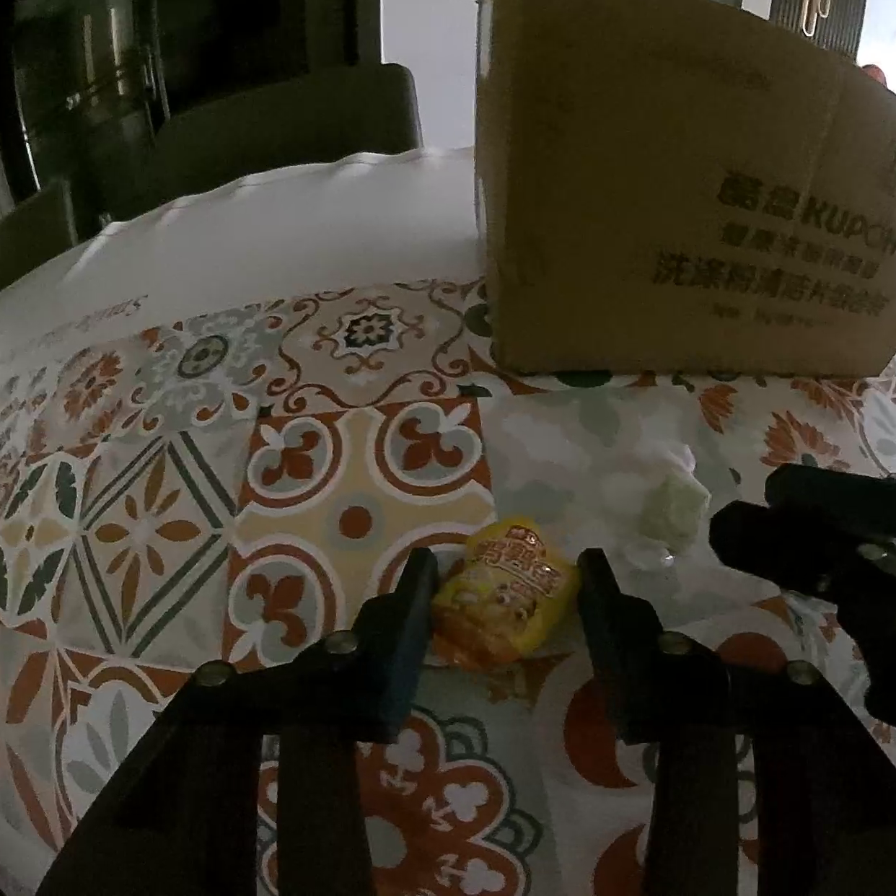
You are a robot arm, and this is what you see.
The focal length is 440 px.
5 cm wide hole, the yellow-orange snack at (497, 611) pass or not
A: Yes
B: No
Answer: A
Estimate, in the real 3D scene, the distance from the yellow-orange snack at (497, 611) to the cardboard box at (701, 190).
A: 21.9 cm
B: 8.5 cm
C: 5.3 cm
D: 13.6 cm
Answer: D
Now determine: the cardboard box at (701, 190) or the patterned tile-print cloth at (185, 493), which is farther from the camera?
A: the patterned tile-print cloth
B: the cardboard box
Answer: A
